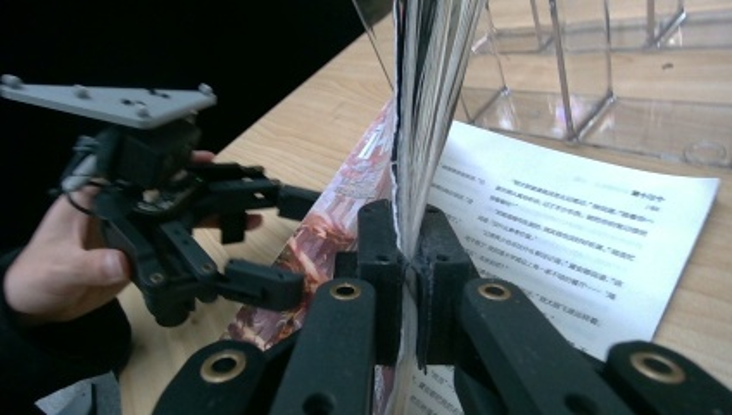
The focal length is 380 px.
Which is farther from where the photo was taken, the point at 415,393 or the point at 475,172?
the point at 475,172

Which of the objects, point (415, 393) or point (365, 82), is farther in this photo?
point (365, 82)

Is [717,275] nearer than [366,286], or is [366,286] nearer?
[366,286]

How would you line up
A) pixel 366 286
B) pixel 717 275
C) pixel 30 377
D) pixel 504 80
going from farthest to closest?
pixel 504 80, pixel 30 377, pixel 717 275, pixel 366 286

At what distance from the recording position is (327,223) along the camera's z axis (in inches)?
8.48

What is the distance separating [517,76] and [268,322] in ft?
0.88

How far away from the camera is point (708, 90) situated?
0.692ft

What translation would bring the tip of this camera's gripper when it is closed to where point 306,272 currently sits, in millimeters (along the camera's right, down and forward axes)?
(-41, 29, 93)

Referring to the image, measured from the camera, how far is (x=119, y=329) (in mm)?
298

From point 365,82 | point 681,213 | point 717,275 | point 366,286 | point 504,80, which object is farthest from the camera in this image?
point 365,82

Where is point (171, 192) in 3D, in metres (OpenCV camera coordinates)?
(-0.113, -0.008, 0.219)

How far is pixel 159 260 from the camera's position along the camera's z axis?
0.20 m

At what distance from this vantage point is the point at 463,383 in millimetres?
72

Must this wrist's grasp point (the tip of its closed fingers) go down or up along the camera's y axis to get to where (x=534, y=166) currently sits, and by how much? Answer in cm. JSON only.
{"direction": "up", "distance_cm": 3.1}

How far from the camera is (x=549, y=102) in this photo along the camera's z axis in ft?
0.87

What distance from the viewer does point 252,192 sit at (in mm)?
257

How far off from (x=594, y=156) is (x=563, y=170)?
0.061 feet

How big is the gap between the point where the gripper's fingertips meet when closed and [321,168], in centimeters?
25.7

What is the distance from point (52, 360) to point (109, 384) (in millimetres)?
60

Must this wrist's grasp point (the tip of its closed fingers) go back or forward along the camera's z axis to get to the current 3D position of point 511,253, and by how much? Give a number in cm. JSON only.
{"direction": "forward", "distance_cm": 8.8}

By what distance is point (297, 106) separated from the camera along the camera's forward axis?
0.51m

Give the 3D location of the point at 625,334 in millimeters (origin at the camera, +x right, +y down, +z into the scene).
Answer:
(106, 52, 151)

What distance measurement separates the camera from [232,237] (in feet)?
0.89

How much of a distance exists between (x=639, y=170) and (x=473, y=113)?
5.20 inches

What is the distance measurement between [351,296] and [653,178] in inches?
7.65

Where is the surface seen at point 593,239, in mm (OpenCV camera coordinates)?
(113, 16, 185)

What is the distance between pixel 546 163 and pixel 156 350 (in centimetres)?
31.2
